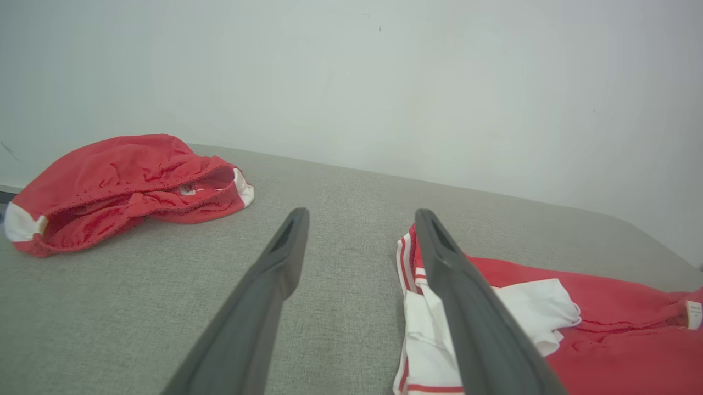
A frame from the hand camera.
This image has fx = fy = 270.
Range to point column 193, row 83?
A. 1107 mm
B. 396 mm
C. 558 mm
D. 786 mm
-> C
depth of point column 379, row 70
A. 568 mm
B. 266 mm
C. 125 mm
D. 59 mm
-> A
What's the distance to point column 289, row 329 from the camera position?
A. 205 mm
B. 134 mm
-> A
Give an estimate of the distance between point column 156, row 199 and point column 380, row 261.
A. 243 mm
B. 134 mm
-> A
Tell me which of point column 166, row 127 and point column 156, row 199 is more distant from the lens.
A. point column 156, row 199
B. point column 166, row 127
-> B
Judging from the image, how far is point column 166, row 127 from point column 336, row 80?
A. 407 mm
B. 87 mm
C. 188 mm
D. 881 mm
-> A
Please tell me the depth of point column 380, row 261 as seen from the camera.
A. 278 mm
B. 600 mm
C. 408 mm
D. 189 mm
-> A
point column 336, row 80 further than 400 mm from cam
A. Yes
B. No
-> A
